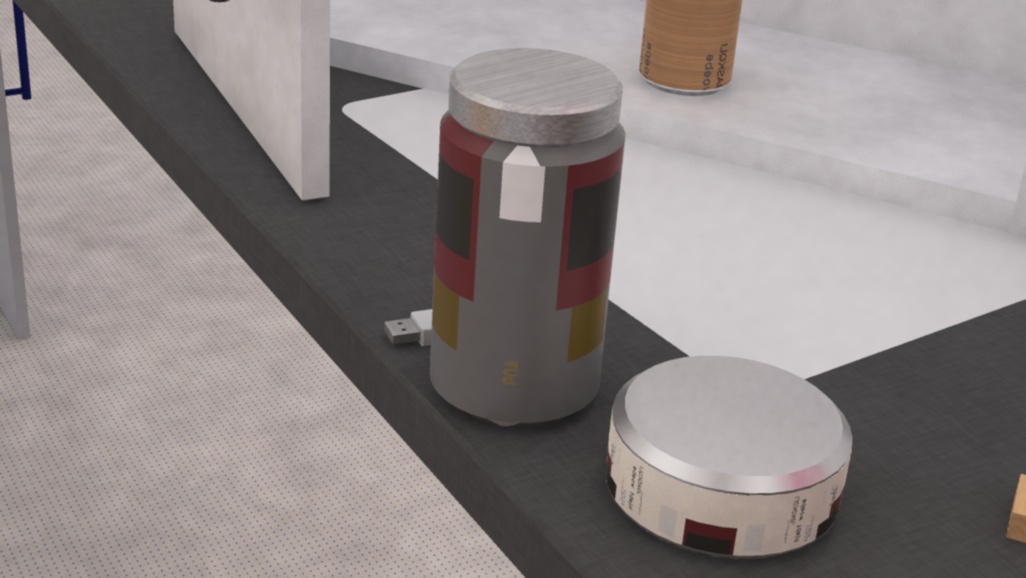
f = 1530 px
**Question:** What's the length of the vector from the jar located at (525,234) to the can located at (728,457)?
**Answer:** 10.5 centimetres

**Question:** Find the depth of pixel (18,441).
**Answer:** 170.2 centimetres

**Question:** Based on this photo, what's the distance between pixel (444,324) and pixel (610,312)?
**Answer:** 11.6 centimetres

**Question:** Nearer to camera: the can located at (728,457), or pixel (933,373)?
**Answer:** the can located at (728,457)

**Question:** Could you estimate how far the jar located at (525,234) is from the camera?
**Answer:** 54.0 centimetres

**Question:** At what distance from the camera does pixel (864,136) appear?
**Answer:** 82.0 centimetres

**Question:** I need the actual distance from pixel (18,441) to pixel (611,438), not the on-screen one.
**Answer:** 130.4 centimetres

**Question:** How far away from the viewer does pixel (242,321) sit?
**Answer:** 196.1 centimetres

